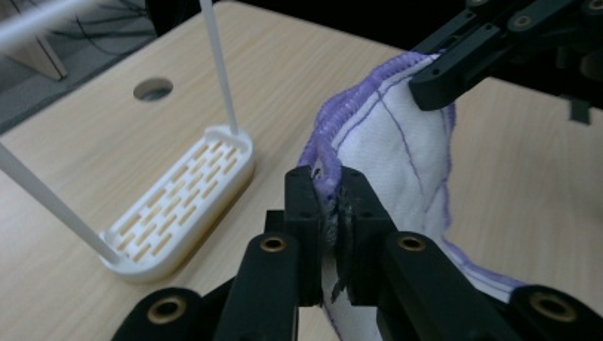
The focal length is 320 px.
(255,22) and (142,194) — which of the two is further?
(255,22)

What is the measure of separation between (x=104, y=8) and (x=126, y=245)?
2.154 meters

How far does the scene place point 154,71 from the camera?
429 mm

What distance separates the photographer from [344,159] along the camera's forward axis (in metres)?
0.108

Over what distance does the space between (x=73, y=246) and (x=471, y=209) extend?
36.1 cm

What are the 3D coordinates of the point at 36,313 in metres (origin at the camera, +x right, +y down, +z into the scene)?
(-0.201, 0.108, 0.239)

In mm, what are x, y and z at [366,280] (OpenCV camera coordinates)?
(15, 26, 75)

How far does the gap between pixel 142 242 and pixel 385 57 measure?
388 millimetres

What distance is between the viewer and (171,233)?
269 mm

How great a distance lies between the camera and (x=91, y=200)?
0.988ft

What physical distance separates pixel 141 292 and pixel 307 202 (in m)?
0.229

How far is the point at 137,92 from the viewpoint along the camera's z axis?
408 millimetres

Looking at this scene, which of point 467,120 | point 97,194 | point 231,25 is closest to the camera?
point 97,194

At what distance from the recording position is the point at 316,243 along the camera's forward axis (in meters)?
0.076

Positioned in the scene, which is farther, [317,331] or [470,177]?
[470,177]

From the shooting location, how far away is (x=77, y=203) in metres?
0.299

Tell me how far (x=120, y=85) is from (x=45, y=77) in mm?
1432

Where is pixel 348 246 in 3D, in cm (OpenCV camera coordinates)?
(1.1, 1.8, 7.7)

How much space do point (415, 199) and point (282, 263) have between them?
0.337 feet

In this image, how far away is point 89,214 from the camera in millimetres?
292

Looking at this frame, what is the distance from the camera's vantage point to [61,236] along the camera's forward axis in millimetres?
278

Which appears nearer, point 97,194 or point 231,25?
point 97,194

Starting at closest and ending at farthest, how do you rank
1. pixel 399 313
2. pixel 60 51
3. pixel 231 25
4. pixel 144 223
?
pixel 399 313
pixel 144 223
pixel 231 25
pixel 60 51
